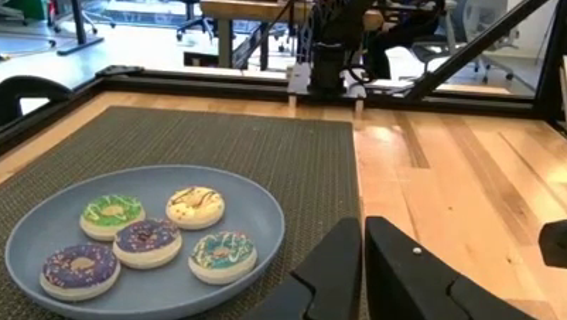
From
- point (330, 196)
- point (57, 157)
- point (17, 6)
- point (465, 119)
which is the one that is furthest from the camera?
point (17, 6)

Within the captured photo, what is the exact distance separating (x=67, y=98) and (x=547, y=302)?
0.691 metres

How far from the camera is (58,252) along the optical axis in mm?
351

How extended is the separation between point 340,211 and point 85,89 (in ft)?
1.699

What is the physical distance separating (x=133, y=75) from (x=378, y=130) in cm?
46.6

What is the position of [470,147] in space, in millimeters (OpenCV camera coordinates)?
(274, -18, 651)

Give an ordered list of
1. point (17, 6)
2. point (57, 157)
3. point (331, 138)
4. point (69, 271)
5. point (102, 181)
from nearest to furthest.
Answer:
point (69, 271) < point (102, 181) < point (57, 157) < point (331, 138) < point (17, 6)

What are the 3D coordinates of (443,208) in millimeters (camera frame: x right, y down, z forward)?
(173, 53, 481)

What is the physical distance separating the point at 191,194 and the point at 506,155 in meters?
0.456

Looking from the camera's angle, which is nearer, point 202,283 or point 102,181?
point 202,283

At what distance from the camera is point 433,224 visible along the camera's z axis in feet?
1.489

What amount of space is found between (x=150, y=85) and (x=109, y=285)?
56.2 centimetres

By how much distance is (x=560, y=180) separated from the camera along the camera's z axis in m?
0.557

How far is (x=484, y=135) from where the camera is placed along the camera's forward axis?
0.708 m

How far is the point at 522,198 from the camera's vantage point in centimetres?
50.7

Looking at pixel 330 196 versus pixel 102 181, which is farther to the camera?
pixel 330 196

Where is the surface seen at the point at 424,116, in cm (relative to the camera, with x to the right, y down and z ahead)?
(24.7, -7.5, 78.2)

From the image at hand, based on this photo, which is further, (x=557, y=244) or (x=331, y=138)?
(x=331, y=138)

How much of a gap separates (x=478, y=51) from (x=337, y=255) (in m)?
0.761

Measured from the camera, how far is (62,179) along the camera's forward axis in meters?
0.518

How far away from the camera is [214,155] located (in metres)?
0.593

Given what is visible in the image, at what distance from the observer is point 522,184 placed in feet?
1.783

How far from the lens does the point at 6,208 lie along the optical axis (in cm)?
46.0
